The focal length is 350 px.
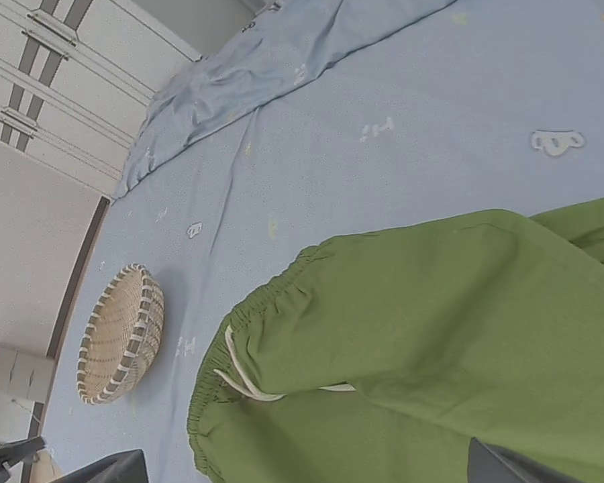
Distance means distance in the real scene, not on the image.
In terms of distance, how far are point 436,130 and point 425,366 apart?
10.72 inches

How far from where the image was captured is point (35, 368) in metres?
2.488

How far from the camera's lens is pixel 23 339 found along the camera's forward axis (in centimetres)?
253.9

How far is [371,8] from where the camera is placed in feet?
1.777

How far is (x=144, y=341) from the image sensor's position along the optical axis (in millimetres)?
518

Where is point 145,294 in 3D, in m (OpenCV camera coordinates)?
(-0.265, 0.086, 0.552)

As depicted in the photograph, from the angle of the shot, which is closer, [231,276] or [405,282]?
[405,282]

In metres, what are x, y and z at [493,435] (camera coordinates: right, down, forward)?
(0.140, 0.136, 0.208)

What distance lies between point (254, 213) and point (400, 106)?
0.271 meters

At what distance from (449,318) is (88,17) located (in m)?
1.560

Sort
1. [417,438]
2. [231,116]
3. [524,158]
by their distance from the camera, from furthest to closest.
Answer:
[231,116] > [524,158] > [417,438]

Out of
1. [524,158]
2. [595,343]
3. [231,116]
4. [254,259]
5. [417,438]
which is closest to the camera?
[595,343]

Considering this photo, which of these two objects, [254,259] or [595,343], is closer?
[595,343]

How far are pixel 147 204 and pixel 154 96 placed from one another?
0.647 m

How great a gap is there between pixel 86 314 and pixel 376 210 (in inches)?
39.64

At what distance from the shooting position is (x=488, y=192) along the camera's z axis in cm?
31.3

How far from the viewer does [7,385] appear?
2254 millimetres

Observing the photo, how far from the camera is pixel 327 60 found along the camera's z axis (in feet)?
1.980

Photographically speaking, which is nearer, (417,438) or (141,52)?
(417,438)

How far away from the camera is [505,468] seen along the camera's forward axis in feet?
0.209

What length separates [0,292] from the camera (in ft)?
7.959

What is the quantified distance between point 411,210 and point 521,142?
132mm

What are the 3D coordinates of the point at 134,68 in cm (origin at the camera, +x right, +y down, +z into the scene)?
(-70.2, -74.8, 132.7)
